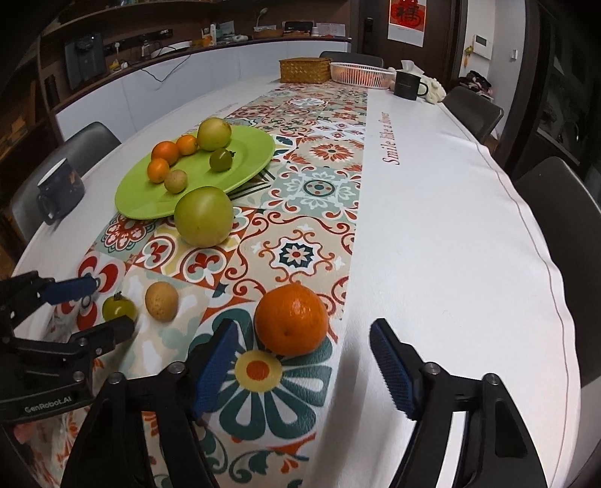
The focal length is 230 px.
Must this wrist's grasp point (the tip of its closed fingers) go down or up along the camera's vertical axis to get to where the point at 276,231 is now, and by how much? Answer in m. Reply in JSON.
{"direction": "up", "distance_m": 0.059}

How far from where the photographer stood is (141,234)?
7.82 inches

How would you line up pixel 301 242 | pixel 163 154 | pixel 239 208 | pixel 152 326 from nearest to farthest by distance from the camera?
pixel 152 326 < pixel 301 242 < pixel 239 208 < pixel 163 154

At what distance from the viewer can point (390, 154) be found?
29.2 centimetres

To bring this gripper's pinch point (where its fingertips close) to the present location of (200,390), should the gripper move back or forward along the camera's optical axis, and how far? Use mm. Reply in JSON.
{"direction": "back", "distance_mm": 64}

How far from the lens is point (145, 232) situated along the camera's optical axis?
0.654 ft

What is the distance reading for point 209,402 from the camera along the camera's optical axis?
0.069m

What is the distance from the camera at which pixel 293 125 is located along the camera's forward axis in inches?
13.92

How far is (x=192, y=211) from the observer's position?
153 millimetres

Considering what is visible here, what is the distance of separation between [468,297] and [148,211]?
0.999 feet

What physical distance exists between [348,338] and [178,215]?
0.152 m

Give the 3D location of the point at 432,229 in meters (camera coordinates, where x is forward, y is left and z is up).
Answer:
(0.200, -0.124, 0.028)

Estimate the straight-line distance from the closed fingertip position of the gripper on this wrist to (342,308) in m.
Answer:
0.034

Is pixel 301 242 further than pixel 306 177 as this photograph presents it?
No

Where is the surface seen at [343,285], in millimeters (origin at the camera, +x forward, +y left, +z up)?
(164, -29, -19)

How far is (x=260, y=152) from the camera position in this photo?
253mm

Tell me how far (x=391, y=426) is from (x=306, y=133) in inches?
14.82

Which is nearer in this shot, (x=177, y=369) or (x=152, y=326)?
(x=177, y=369)

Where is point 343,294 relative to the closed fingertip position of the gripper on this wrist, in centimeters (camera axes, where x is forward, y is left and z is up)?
(3.0, -2.7, 1.2)

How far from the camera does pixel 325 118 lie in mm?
381

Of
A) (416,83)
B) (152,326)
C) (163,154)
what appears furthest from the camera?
(416,83)

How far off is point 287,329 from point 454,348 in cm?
12.0

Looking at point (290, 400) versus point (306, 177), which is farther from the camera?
point (306, 177)

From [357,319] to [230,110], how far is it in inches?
21.05

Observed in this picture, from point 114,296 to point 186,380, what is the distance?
0.386 ft

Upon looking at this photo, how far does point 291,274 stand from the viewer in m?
0.169

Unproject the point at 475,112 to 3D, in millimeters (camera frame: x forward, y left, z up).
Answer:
(444, -515, 440)
